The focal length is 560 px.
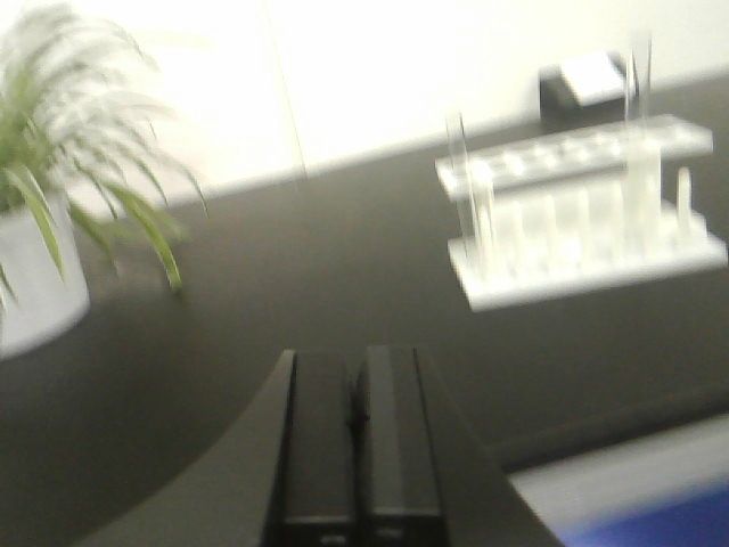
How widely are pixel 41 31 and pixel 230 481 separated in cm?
93.8

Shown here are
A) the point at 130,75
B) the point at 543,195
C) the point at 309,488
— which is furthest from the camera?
the point at 130,75

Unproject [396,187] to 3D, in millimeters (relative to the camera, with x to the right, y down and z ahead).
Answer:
(64, -88, 810)

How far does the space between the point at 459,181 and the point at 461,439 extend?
1.390 feet

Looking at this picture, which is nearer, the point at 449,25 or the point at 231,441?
the point at 231,441

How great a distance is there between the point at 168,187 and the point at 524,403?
2.571 feet

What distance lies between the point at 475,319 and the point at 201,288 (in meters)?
0.310

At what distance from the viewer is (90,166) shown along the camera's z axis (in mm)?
631

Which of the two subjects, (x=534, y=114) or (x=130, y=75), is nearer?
(x=130, y=75)

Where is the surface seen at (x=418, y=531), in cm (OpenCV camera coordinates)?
(0.8, 3.5, 7.0)

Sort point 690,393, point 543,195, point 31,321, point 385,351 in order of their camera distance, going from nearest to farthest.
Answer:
point 385,351 → point 690,393 → point 543,195 → point 31,321

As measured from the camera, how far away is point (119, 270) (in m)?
0.714

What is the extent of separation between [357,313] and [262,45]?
1.943 feet

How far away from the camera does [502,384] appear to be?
1.258 feet

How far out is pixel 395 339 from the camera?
0.456m

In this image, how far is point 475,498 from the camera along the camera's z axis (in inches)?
2.83

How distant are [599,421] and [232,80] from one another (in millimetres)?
786

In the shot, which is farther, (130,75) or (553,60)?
(553,60)

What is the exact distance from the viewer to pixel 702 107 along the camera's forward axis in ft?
2.884

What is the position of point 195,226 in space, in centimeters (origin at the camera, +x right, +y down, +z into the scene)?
(-23.0, -3.2, 82.3)

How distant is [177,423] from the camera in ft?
1.343

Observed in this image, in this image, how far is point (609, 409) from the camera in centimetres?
34.7

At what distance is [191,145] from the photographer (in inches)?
37.92
